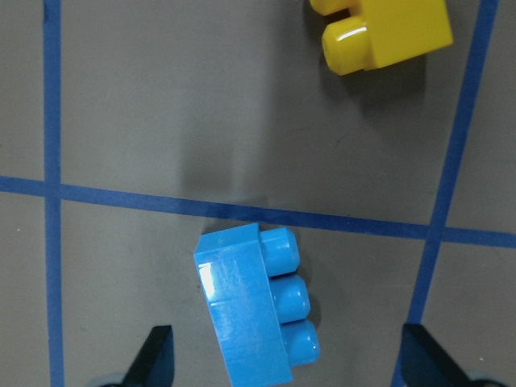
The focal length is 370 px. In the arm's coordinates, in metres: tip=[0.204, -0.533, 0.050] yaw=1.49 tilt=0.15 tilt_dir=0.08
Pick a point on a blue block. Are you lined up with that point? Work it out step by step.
Blue block: at (259, 310)
Going straight down, the gripper lands at: (280, 275)
Gap right in the image: about -0.013 m
Gap up in the image: about -0.018 m
Image right, in the arm's axes = (cos(yaw), sin(yaw)) = (cos(1.49), sin(1.49)) = (0.081, 0.997)
Image up, in the arm's axes = (-sin(yaw), cos(yaw)) = (-0.997, 0.081)
Move = gap right * image right + gap up * image up = -0.013 * (0.081, 0.997) + (-0.018) * (-0.997, 0.081) = (0.017, -0.014) m
Target = tip + move = (0.204, -0.533) + (0.017, -0.014) = (0.221, -0.547) m
Length of the move = sqrt(0.017^2 + (-0.014)^2) = 0.022 m
Lined up (within 0.02 m)? 0.022 >= 0.02, so no
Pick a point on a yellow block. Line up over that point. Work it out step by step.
Yellow block: at (385, 32)
Going straight down, the gripper lands at: (280, 275)
Gap right in the image: about 0.051 m
Gap up in the image: about 0.125 m
Image right, in the arm's axes = (cos(yaw), sin(yaw)) = (cos(1.49), sin(1.49)) = (0.081, 0.997)
Image up, in the arm's axes = (-sin(yaw), cos(yaw)) = (-0.997, 0.081)
Move = gap right * image right + gap up * image up = 0.051 * (0.081, 0.997) + 0.125 * (-0.997, 0.081) = (-0.120, 0.061) m
Target = tip + move = (0.204, -0.533) + (-0.120, 0.061) = (0.084, -0.472) m
Length of the move = sqrt((-0.120)^2 + 0.061^2) = 0.135 m
Lined up before the move (within 0.02 m)? 0.135 >= 0.02, so no
